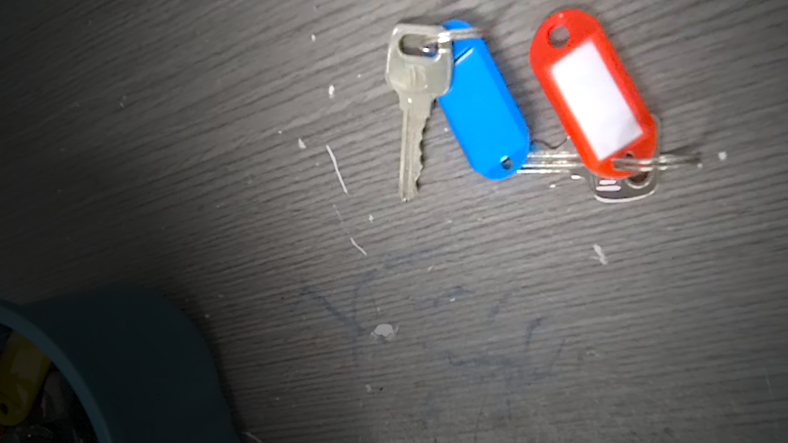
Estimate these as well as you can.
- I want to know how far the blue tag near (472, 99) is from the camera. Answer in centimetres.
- Roughly 18.6 cm from the viewpoint.
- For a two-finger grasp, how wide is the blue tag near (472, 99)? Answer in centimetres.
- Roughly 2.1 cm.
